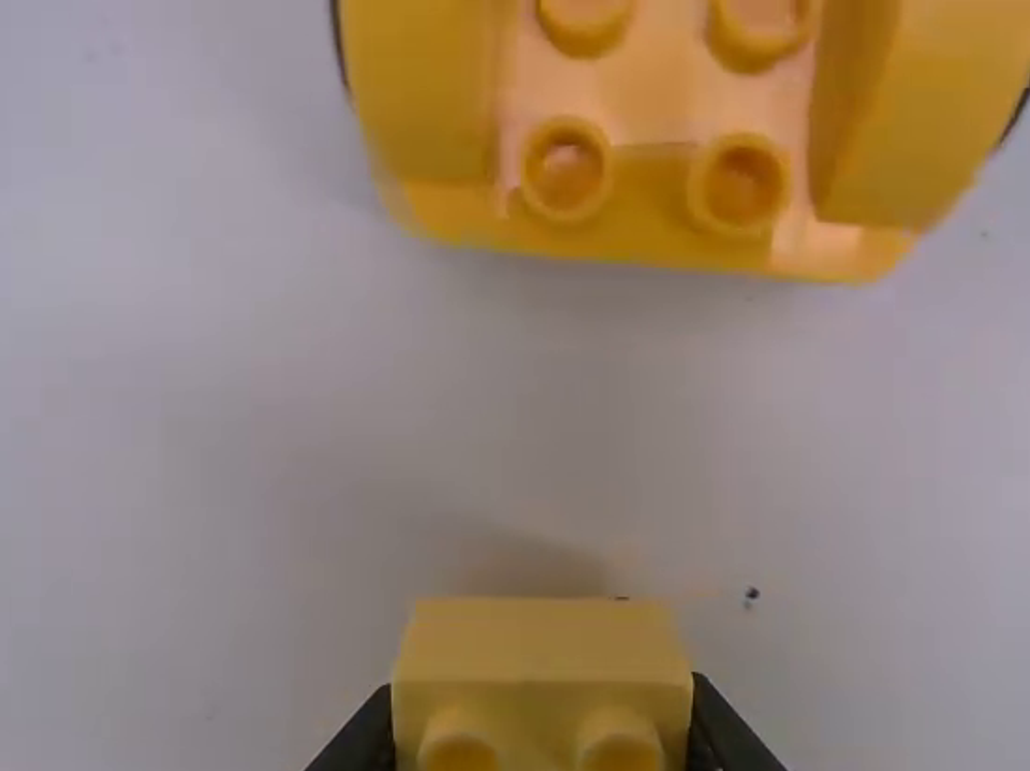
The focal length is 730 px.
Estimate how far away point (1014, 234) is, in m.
0.086
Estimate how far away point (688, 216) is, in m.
0.068
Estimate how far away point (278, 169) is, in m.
0.092
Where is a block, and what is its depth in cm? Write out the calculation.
Pixel: (544, 710)
Edge pixels: (396, 747), (684, 747)
Size in pixels = 684 - 396 = 288 px
True size: about 3.1 cm
Depth = focal length * true size / size in pixels = 730 * 3.1 / 288 = 7.9 cm
